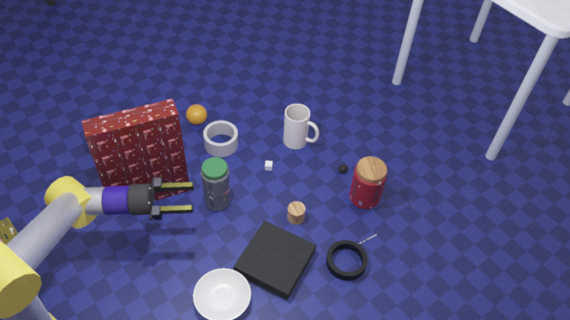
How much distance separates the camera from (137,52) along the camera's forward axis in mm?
1780

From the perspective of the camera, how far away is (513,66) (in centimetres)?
181.7

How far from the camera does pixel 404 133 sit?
5.263 feet

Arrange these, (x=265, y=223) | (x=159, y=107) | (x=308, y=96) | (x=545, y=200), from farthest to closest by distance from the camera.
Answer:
(x=308, y=96) > (x=545, y=200) > (x=265, y=223) > (x=159, y=107)

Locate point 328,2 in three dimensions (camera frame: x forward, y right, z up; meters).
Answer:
(2.003, 0.158, 0.577)

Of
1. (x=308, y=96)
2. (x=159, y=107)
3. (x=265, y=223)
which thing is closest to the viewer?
(x=159, y=107)

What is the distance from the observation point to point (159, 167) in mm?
1323

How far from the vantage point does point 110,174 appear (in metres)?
1.28

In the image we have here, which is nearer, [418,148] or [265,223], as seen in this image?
[265,223]

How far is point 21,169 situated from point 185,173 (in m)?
0.46

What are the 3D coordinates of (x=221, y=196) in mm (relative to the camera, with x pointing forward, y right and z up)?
(1353, -157, -91)

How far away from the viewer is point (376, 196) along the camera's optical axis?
4.532 ft

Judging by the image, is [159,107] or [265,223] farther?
[265,223]

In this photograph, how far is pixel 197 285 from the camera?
1241mm

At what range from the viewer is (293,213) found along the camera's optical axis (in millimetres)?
1357

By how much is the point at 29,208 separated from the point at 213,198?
47.0 centimetres

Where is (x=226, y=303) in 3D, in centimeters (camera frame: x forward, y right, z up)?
(123.9, -13.3, -32.7)

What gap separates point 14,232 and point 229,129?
60.5cm

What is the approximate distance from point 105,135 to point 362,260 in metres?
0.66

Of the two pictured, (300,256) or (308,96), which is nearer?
(300,256)

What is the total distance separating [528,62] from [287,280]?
116.8 cm

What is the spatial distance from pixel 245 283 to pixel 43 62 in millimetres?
1019

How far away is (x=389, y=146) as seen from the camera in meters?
1.57
